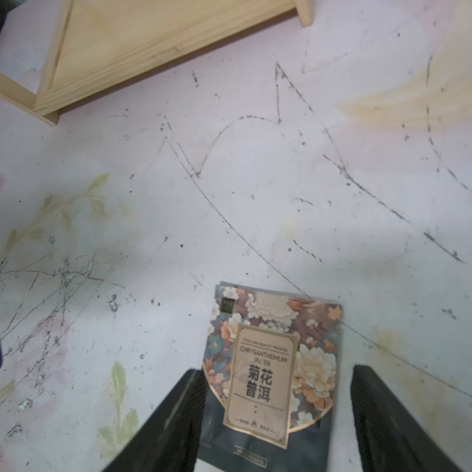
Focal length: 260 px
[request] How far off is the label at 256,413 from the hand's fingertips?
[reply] About 0.065 m.
